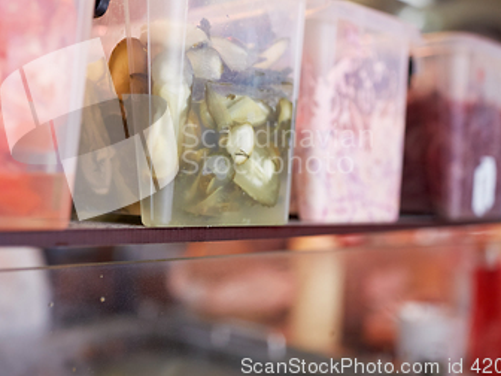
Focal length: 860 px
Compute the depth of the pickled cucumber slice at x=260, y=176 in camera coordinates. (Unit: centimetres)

I'd estimate 56.7 cm.

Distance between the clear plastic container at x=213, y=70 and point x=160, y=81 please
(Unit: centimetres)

The distance is about 3.9 cm.

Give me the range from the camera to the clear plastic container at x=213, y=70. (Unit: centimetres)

Estimated at 54.5 cm.

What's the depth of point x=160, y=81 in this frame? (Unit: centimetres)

Its depth is about 52.7 cm.

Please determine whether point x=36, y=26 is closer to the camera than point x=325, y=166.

Yes

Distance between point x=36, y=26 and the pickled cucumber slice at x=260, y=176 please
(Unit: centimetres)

18.5 cm

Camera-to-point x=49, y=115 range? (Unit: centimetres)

I'd estimate 47.7 cm.

